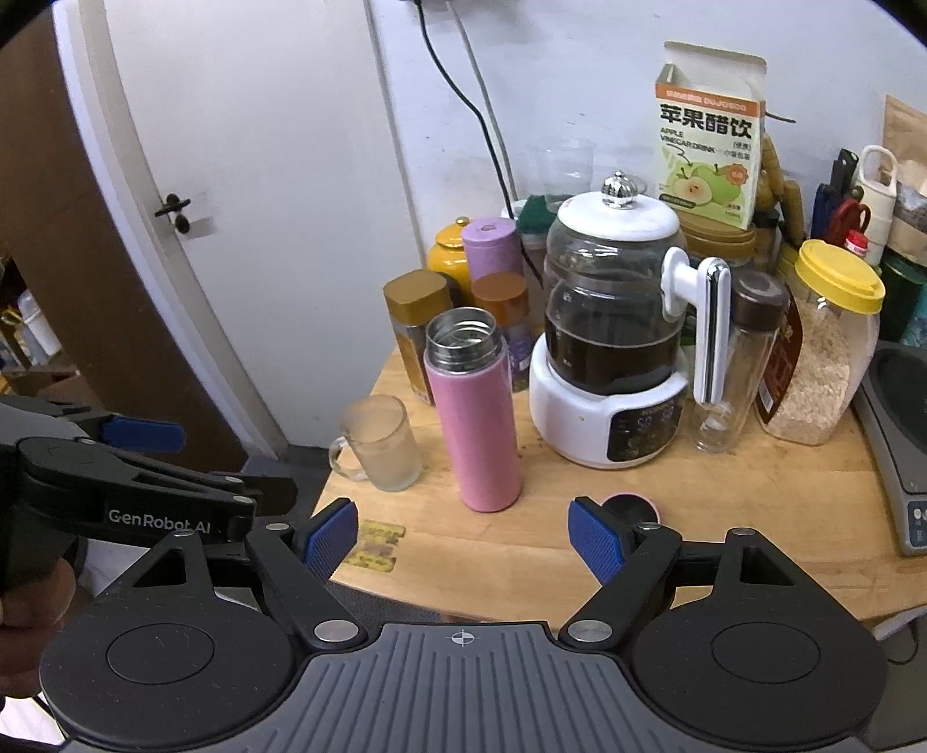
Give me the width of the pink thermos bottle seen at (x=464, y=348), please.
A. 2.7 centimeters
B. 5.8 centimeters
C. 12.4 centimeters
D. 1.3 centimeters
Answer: B.
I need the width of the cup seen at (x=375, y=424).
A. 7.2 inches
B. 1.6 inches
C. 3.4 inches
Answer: C.
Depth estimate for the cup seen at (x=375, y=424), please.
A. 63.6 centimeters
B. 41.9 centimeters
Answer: B.
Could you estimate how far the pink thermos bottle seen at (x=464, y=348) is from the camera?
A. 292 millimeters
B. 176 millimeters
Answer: A.
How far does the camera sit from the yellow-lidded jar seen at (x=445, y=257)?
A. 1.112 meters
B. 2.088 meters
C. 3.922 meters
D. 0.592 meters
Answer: D.
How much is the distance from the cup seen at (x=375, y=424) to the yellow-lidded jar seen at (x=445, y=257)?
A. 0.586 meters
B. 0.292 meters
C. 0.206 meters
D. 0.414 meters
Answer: B.
